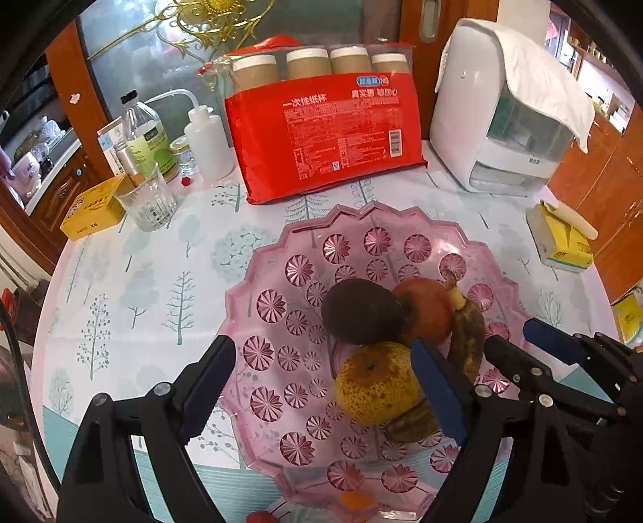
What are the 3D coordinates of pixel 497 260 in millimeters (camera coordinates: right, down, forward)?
(249, -18, 282)

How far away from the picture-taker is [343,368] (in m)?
0.186

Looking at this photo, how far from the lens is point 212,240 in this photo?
305 mm

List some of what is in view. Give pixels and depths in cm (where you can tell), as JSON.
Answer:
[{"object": "spotted yellow pear", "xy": [376, 384], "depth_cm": 16.0}, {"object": "dark avocado", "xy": [360, 312], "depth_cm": 18.1}, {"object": "yellow box", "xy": [93, 207]}, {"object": "red apple", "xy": [428, 308], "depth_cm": 18.8}, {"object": "white appliance", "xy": [506, 109]}, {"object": "pink plastic fruit plate", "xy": [281, 258], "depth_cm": 21.9}]

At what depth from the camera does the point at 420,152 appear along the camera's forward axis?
346 mm

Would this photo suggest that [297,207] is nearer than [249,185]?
No

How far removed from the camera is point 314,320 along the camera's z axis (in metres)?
0.233

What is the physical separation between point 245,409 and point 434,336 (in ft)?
0.521

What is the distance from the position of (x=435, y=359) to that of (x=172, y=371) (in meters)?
0.254

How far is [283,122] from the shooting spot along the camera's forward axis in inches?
9.88

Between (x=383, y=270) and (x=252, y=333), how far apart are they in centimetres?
14.4

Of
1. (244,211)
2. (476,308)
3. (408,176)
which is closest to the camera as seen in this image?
(476,308)

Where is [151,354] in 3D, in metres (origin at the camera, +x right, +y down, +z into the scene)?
(-0.194, 0.094, 0.226)

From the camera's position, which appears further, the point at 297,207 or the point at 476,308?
the point at 297,207

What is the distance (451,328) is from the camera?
18.7 centimetres

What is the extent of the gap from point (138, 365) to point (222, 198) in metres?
0.264

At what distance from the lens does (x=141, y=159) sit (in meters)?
0.312

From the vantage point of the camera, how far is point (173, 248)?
301 mm
